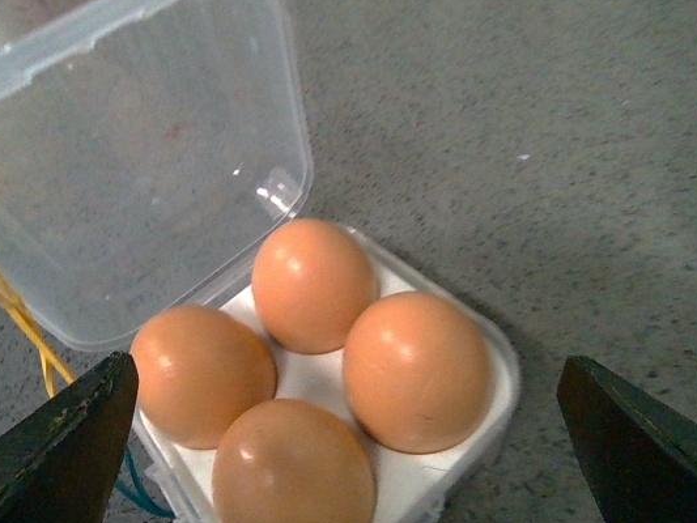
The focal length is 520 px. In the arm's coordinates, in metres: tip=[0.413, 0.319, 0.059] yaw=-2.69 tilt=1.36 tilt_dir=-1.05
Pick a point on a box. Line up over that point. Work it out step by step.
Box: at (83, 157)
Where the gripper would land: (376, 469)
Error right in the picture ~ -0.058 m
Error up in the picture ~ 0.056 m
Picture right, in the arm's axes = (cos(yaw), sin(yaw)) = (cos(-2.69), sin(-2.69)) = (-0.900, -0.436)
Picture up, in the arm's axes = (-sin(yaw), cos(yaw)) = (0.436, -0.900)
Move = error right * picture right + error up * picture up = -0.058 * (-0.900, -0.436) + 0.056 * (0.436, -0.900) = (0.077, -0.025) m
Goal = tip + move = (0.413, 0.319) + (0.077, -0.025) = (0.490, 0.294) m
Length of the move = sqrt(0.077**2 + (-0.025)**2) = 0.081 m
Lined up to begin with (within 0.02 m)? 0.081 >= 0.02, so no
